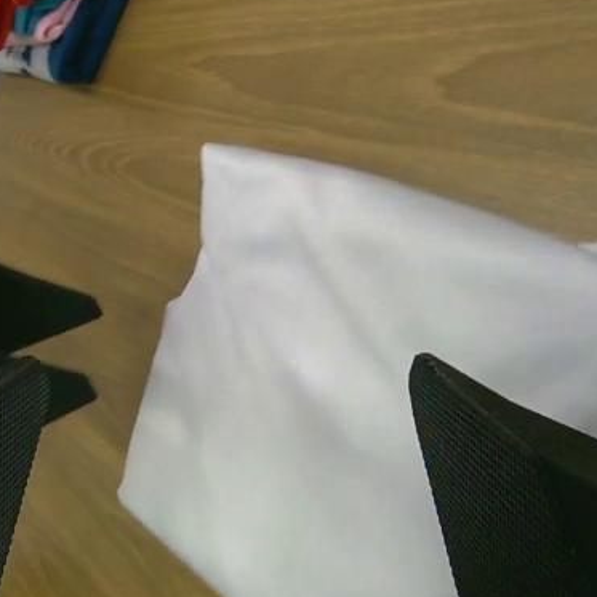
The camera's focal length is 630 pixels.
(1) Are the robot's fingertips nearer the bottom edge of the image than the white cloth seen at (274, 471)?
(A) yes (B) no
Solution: B
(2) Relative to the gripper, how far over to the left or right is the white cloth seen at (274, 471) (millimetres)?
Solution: Right by 17 mm
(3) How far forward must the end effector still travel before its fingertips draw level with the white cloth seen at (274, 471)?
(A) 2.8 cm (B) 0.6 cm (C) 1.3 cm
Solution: A
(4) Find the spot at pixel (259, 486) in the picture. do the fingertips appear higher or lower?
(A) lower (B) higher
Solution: B
